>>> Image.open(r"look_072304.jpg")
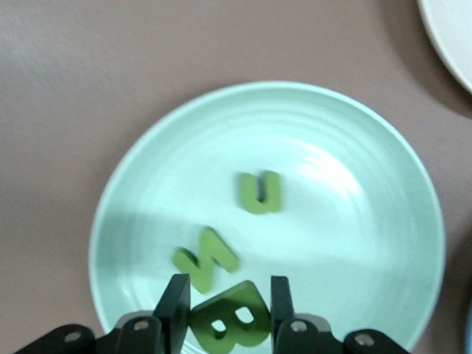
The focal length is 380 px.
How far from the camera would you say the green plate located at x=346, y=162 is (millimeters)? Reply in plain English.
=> It's roughly 220 millimeters from the lens.
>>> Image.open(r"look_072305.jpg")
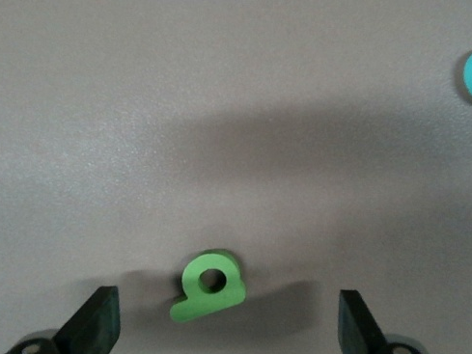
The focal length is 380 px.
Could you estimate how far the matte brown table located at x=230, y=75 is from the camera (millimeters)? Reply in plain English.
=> The camera is 155 millimeters from the matte brown table located at x=230, y=75.
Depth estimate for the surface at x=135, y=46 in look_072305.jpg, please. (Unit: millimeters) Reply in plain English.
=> Close to 156 millimeters.
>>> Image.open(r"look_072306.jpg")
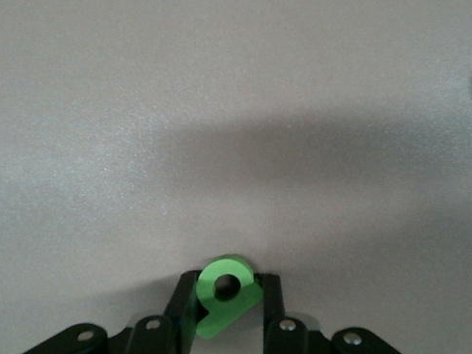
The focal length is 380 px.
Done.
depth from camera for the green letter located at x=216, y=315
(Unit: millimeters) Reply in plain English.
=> Estimated at 153 millimeters.
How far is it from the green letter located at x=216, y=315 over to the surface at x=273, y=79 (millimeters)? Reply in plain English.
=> It comes to 99 millimeters.
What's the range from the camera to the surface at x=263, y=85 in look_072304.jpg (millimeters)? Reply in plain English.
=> I'd estimate 191 millimeters.
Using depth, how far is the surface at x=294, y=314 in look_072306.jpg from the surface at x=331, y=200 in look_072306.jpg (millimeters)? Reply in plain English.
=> ~51 millimeters
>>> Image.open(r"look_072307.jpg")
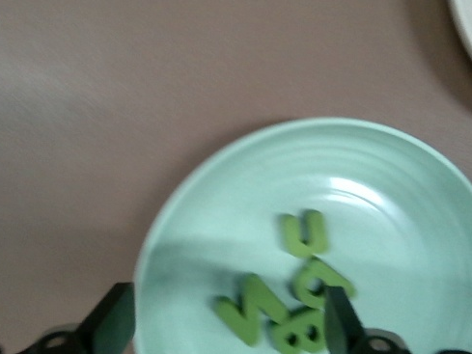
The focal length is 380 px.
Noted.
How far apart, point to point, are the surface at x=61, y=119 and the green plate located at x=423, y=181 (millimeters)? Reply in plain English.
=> Close to 199 millimeters.
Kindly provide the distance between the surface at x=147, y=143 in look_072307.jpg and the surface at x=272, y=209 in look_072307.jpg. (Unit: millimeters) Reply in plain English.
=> That's roughly 78 millimeters.
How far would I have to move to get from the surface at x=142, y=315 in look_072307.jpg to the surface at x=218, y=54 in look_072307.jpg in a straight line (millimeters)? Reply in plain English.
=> Roughly 141 millimeters in a straight line.
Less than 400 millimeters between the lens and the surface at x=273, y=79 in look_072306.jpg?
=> yes
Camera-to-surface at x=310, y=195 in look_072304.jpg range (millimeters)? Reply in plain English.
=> The depth is 225 millimeters.
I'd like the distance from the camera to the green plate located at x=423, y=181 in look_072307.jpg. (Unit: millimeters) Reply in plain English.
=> Maybe 199 millimeters.
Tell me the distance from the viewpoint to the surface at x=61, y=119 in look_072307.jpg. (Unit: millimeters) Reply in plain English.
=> Depth: 204 millimeters.
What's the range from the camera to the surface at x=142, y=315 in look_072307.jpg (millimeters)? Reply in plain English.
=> That's 189 millimeters.
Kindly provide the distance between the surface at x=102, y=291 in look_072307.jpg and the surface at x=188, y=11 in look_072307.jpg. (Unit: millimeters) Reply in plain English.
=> Somewhere around 162 millimeters.
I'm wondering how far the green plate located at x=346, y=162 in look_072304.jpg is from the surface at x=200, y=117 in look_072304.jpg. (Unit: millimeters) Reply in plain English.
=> Roughly 91 millimeters in a straight line.
